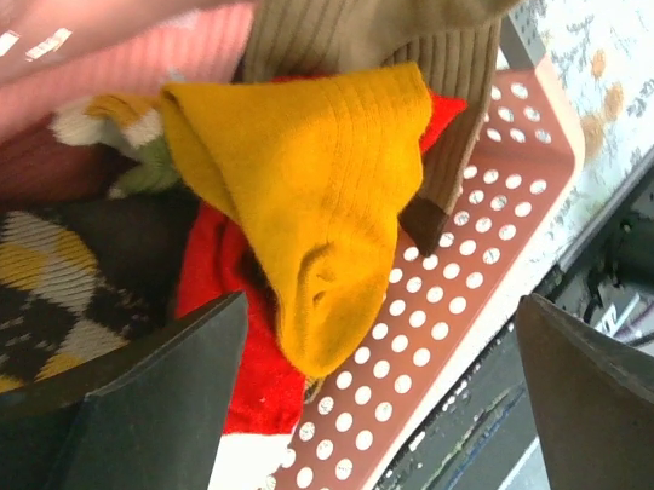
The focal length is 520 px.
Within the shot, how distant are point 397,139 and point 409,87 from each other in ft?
0.059

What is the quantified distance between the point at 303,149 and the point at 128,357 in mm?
84

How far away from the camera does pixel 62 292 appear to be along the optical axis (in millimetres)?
157

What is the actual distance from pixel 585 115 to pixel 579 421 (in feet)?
1.108

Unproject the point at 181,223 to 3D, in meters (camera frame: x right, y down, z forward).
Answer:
(-0.046, -0.007, 0.175)

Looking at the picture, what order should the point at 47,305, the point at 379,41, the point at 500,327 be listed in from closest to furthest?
the point at 47,305 → the point at 379,41 → the point at 500,327

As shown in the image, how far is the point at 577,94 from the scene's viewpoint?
359mm

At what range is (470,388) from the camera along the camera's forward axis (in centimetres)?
37.4

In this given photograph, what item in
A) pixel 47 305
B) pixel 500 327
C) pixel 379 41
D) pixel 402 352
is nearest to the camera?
pixel 47 305

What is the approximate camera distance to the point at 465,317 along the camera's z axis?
23.7 cm

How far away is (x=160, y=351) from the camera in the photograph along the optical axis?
101 mm

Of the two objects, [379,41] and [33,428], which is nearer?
[33,428]

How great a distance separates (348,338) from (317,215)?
67 millimetres

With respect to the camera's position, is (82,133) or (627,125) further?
(627,125)

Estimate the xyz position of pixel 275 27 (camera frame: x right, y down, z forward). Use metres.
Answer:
(-0.017, -0.077, 0.185)

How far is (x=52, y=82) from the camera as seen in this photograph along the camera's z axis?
17.3 centimetres

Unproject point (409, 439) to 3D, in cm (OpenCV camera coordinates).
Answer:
(5.7, 13.3, 35.1)

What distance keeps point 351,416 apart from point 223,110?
15.4 cm

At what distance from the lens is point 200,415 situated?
11.8cm

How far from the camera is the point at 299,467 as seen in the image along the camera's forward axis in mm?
244

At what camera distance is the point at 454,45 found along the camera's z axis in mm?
219

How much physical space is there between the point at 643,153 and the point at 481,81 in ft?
0.934

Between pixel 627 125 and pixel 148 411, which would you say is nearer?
pixel 148 411
